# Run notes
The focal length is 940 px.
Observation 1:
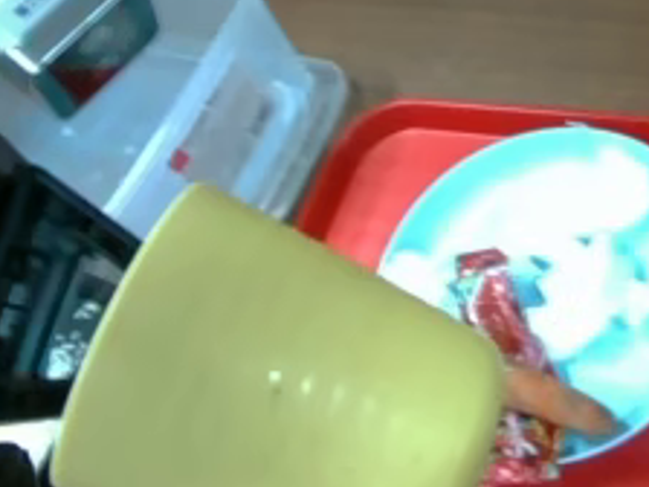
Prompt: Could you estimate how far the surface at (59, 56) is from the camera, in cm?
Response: about 26.9 centimeters

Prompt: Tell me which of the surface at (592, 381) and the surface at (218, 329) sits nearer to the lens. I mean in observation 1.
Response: the surface at (218, 329)

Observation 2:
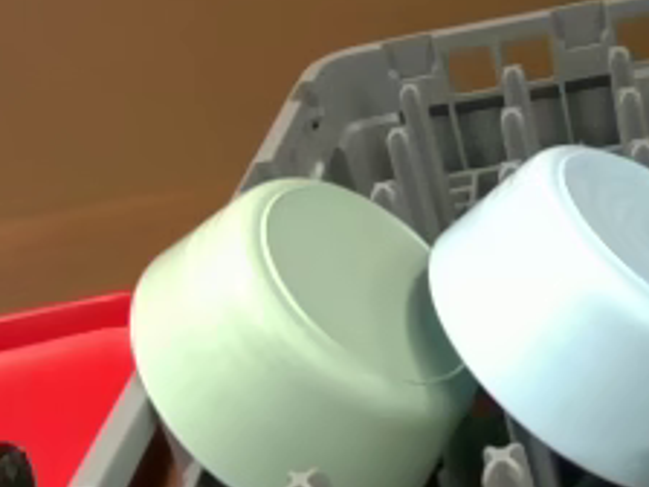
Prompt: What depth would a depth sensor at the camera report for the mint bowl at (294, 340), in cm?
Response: about 27.3 centimeters

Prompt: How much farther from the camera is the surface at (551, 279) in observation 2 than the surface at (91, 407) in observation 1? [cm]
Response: 6.8 centimeters

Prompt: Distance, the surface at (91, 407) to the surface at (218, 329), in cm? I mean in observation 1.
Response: about 2.7 centimeters

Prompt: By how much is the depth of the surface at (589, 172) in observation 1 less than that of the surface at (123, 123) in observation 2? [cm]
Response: 18.3 centimeters

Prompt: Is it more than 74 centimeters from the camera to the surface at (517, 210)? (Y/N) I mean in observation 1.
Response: N

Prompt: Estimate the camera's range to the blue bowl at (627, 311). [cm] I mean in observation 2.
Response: about 24.8 centimeters

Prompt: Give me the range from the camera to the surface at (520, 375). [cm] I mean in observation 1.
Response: about 44.2 centimeters

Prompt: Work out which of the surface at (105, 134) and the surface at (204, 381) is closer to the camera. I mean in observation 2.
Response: the surface at (204, 381)

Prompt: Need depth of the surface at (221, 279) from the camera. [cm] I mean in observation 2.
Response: about 28.6 centimeters

